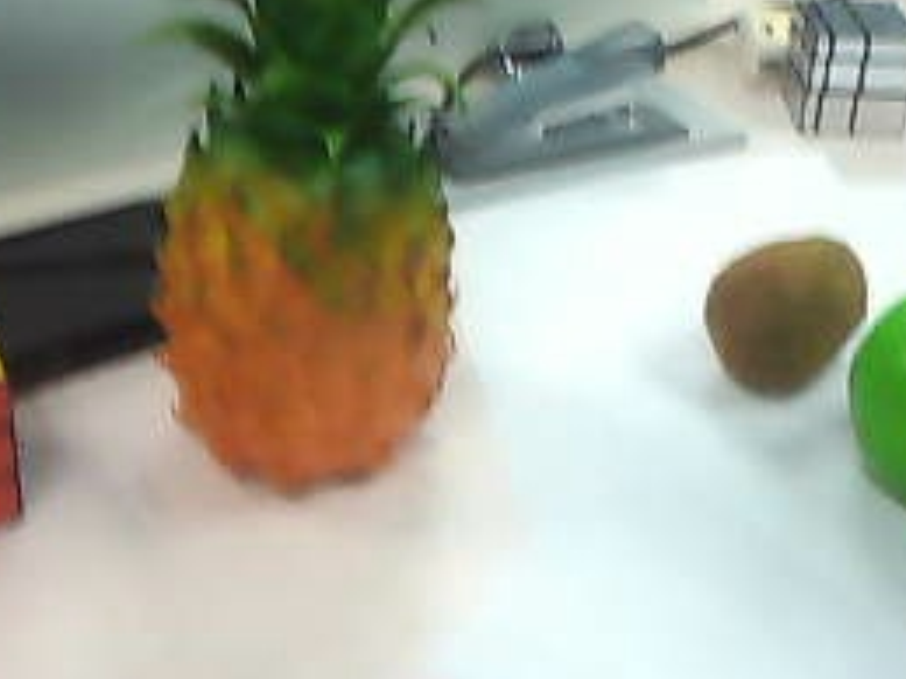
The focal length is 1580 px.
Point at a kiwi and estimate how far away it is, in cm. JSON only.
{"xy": [781, 313], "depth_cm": 60.0}
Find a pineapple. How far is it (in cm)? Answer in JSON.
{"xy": [309, 229], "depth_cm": 49.6}
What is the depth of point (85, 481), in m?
0.539
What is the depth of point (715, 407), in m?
0.610
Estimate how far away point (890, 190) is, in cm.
78.8
